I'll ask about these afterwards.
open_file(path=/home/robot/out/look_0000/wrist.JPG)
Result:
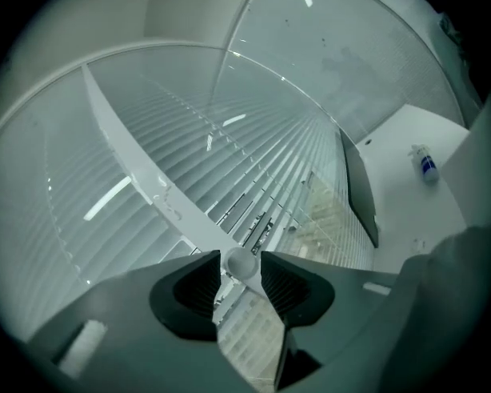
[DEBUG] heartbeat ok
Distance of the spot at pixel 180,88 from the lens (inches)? 9.7 in
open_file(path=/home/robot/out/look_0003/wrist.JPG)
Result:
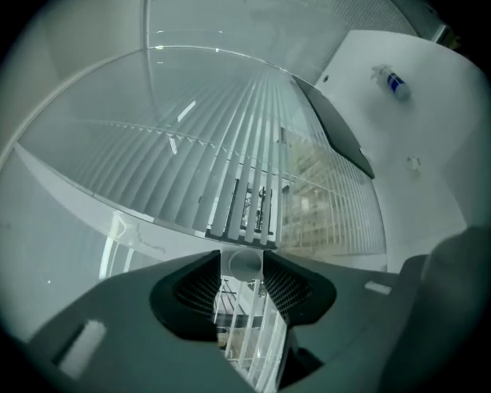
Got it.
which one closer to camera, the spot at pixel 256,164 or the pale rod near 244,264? the pale rod near 244,264
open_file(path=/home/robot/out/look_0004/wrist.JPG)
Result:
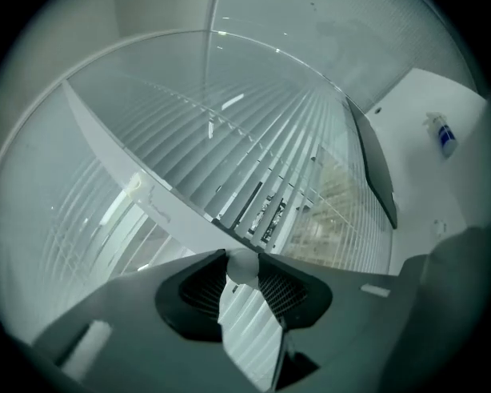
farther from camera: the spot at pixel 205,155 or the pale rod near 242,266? the spot at pixel 205,155
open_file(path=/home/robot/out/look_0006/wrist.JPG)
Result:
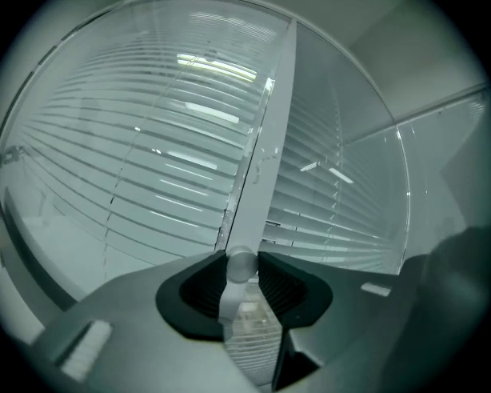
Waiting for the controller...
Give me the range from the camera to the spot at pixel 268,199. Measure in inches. 4.8 in
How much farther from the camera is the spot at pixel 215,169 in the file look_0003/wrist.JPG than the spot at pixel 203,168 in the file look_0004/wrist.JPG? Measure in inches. 1.0 in
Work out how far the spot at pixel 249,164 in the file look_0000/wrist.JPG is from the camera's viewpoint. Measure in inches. 9.0 in
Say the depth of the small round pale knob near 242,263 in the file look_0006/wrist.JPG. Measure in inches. 4.4 in
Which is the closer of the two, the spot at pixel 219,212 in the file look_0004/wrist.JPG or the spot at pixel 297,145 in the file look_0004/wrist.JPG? the spot at pixel 219,212 in the file look_0004/wrist.JPG
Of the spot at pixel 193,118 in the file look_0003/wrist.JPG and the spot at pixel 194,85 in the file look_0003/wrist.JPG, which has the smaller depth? the spot at pixel 193,118 in the file look_0003/wrist.JPG
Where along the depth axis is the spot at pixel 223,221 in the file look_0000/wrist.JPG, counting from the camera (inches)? 6.4 in
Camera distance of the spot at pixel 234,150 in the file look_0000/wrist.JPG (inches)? 8.9 in
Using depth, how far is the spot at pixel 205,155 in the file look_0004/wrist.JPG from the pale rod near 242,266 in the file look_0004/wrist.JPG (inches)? 5.7 in
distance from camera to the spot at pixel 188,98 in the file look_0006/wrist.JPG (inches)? 5.0 in
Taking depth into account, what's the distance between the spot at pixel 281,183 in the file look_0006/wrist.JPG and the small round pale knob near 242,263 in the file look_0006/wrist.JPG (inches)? 4.4 in
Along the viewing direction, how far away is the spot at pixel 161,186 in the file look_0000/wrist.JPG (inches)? 4.8 in
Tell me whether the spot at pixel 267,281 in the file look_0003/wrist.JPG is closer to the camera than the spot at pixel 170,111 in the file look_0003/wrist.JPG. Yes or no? yes
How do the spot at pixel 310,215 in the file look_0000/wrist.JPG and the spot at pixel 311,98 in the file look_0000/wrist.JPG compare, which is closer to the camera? the spot at pixel 310,215 in the file look_0000/wrist.JPG
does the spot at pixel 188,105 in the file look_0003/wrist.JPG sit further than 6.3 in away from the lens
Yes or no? yes
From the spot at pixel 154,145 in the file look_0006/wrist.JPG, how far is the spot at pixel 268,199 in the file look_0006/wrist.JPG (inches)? 5.9 in
